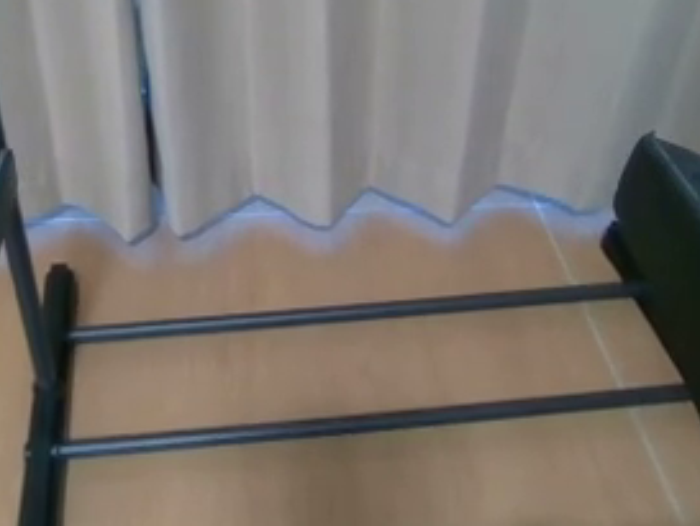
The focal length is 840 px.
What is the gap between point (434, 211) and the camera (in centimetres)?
117.4

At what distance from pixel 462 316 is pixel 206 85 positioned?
0.430 meters

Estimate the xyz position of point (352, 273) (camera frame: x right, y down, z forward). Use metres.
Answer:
(0.001, 0.011, 1.142)

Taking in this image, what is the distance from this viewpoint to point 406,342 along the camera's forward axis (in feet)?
3.465

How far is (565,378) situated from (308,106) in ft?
1.455

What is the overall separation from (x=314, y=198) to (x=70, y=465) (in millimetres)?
462

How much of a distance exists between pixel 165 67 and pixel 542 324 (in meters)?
0.557

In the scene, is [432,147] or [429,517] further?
[432,147]

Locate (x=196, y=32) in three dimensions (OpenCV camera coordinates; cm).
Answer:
(-18.1, -27.3, 97.2)

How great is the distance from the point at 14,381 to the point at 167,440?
8.72 inches

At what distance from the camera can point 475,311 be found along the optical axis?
109.6cm

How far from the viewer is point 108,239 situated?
115.6 centimetres

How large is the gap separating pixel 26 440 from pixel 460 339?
51.8cm

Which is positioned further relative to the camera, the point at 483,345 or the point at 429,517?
the point at 483,345

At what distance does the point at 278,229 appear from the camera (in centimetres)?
119.2

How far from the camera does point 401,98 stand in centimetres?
108.5

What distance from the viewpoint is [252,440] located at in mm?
929

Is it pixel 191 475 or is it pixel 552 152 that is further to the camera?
pixel 552 152

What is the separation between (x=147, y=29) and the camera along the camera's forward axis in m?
0.940

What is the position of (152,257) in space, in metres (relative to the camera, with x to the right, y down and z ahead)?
(-0.270, -0.008, 1.139)

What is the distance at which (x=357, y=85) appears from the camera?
3.482 feet
